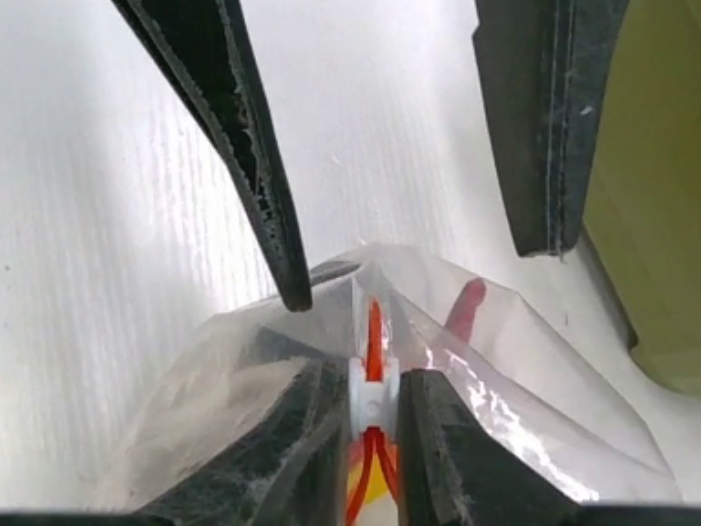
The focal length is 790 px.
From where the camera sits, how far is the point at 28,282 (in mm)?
339

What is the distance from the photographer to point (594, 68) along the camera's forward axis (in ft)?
0.399

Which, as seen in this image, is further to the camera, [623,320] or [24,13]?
[623,320]

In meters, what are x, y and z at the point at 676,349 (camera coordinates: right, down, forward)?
(0.156, 0.042, 0.369)

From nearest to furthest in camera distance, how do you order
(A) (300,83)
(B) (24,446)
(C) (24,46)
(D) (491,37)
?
(D) (491,37) → (B) (24,446) → (C) (24,46) → (A) (300,83)

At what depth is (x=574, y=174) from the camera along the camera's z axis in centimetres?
13.1

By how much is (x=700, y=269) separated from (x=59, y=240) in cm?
27.5

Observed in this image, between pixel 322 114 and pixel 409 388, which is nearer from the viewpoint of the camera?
pixel 409 388

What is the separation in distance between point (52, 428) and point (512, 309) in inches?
8.71

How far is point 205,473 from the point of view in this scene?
0.091 meters

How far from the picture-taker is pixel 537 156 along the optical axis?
0.438ft

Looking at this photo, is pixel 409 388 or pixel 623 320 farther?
pixel 623 320

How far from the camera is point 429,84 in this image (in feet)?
1.362

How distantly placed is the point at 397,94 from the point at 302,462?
335mm

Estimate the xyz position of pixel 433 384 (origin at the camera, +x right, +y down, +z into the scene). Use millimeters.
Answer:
(14, 20, 127)

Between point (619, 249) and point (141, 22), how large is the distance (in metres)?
0.306

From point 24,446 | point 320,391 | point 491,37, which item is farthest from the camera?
point 24,446

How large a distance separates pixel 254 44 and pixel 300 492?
33.5 cm

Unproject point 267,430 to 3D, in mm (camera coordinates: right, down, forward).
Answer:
(-11, 23, 107)

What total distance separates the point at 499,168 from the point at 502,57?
22 millimetres

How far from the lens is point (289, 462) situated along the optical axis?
0.093 meters

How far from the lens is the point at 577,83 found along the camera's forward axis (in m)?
0.123

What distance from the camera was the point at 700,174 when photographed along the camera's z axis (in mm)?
304
